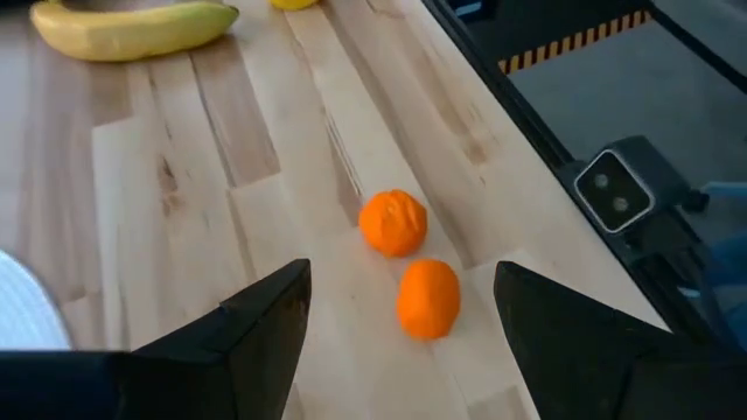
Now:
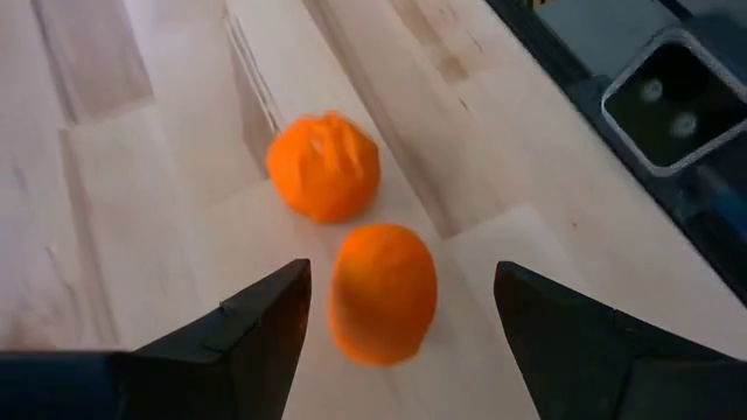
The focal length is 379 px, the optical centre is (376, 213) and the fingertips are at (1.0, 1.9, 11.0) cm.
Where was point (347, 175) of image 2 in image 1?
[408, 229]
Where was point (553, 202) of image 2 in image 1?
[540, 248]
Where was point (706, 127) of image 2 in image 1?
[632, 208]
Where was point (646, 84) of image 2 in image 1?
[598, 176]
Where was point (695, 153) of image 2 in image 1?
[627, 223]
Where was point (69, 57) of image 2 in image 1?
[228, 141]
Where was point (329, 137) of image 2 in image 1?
[399, 206]
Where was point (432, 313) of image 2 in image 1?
[457, 311]
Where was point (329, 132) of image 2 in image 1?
[399, 203]
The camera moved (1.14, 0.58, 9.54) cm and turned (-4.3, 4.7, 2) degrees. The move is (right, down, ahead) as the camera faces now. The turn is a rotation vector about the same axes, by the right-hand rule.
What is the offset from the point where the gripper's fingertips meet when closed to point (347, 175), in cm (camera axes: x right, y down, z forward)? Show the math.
In image 1: (408, 229)
Lens distortion: small
Without the rotation = (408, 229) rotated by (4.3, -4.7, -2) degrees = (377, 200)
Shift in x = 377 − 347 = 30 px
Pixels from centre = 377 − 376 = 1 px
Depth = (focal length × move right − pixels from centre × move ahead) / shift = (379 × 1.14 − 1 × 9.54) / 30 = (432.06 − 9.54) / 30 = 422.52 / 30 = 14.1 cm
Right of the camera = (x − centre x) × depth / focal length = (347 − 376) × 14.1 / 379 = -1.1 cm
Down from the camera = (y − centre y) × depth / focal length = (175 − 213) × 14.1 / 379 = -1.4 cm
From the fingertips = (right, down, depth) − fingertips = (-1.1, -1.4, 14.1) − (1.0, 1.9, 11.0) = (-2.1, -3.3, 3.1) cm
Between the fingers? no
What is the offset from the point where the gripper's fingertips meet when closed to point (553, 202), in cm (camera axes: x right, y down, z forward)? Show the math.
In image 1: (540, 248)
Lens distortion: small
Without the rotation = (540, 248) rotated by (4.3, -4.7, -2) degrees = (504, 214)
Shift in x = 504 − 553 = -49 px
Pixels from centre = 504 − 376 = 128 px
Depth = (focal length × move right − pixels from centre × move ahead) / shift = (379 × 1.14 − 128 × 9.54) / (-49) = (432.06 − 1221.12) / (-49) = -789.06 / (-49) = 16.1 cm
Right of the camera = (x − centre x) × depth / focal length = (553 − 376) × 16.1 / 379 = 7.5 cm
Down from the camera = (y − centre y) × depth / focal length = (202 − 213) × 16.1 / 379 = -0.5 cm
From the fingertips = (right, down, depth) − fingertips = (7.5, -0.5, 16.1) − (1.0, 1.9, 11.0) = (6.5, -2.4, 5.1) cm
Between the fingers? no
